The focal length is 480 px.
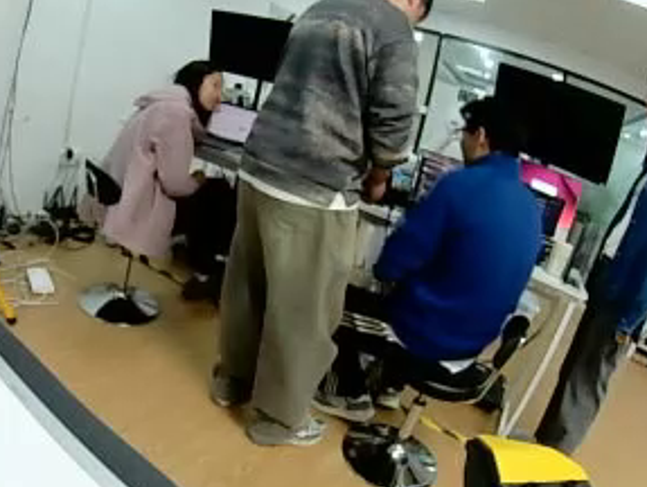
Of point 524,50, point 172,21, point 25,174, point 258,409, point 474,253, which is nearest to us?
point 474,253

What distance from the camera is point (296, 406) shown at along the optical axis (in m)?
1.45

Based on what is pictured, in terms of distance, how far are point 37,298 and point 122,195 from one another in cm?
73.1

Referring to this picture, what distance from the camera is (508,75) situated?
1908 millimetres

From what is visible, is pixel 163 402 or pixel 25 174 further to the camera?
pixel 25 174

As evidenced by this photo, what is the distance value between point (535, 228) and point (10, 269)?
7.430ft

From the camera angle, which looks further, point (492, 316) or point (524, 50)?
point (524, 50)

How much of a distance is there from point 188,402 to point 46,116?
2011 millimetres

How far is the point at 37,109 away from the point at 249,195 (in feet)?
6.18

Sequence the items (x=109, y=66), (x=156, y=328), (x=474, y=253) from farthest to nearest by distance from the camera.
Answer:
1. (x=109, y=66)
2. (x=156, y=328)
3. (x=474, y=253)

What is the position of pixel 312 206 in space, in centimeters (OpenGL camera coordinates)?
(-2.8, 9.5, -123.1)

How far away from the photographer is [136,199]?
1.61 meters

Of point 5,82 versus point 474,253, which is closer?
point 474,253

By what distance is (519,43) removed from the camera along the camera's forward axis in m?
5.02

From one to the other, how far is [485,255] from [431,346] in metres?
0.31

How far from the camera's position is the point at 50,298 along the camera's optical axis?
1.87 meters

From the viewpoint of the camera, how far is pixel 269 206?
1.25 m

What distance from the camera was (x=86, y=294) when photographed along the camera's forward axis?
2024 mm

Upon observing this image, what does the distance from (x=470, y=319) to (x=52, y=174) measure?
2.58 metres

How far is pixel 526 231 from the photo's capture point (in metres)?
1.30

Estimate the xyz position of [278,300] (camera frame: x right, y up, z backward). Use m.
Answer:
(-0.124, -0.161, -1.326)

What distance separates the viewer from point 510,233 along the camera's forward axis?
1266mm

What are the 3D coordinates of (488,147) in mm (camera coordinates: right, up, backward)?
(518, 284, -1388)
